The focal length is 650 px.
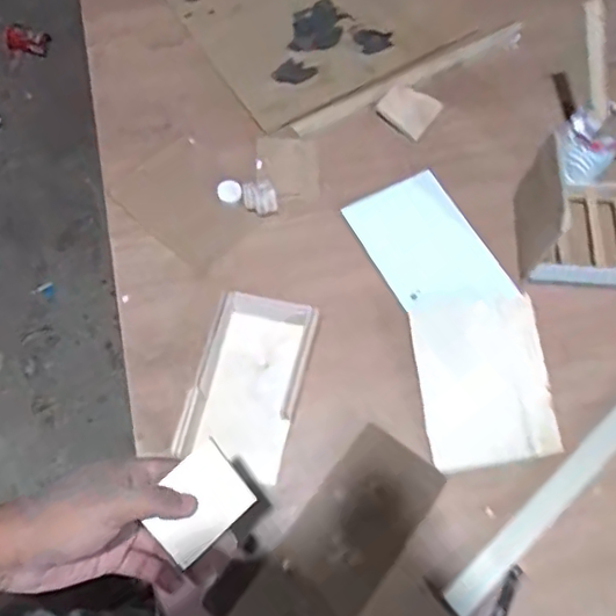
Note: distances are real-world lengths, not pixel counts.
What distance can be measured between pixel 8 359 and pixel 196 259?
887 millimetres

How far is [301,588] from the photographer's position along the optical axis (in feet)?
1.944

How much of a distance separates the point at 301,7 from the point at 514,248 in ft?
1.462

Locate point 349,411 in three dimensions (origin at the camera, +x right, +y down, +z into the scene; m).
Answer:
(0.042, 0.103, 0.652)

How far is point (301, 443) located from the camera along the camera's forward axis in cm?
64.5

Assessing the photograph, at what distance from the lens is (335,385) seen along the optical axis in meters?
0.663

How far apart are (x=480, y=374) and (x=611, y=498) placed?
16.9cm

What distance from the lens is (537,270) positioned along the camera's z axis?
707 mm

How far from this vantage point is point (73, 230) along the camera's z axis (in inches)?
60.50

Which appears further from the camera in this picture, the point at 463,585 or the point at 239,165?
the point at 239,165

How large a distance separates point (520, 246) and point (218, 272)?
13.17 inches

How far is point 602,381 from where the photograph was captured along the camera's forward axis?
68.3 centimetres

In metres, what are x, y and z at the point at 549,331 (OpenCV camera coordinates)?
(0.258, 0.025, 0.700)

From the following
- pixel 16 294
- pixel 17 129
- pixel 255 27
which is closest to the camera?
pixel 255 27

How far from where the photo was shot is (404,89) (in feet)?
2.588

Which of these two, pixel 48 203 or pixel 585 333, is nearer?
pixel 585 333

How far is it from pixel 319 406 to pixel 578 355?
28.1 centimetres

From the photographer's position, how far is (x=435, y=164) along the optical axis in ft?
2.622

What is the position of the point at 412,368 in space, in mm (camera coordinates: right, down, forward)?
(106, 61, 666)

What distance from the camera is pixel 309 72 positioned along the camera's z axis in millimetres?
834

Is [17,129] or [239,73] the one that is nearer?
[239,73]

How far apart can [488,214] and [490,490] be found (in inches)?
12.00

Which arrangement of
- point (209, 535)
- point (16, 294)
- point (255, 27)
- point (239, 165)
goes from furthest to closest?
point (16, 294)
point (255, 27)
point (239, 165)
point (209, 535)
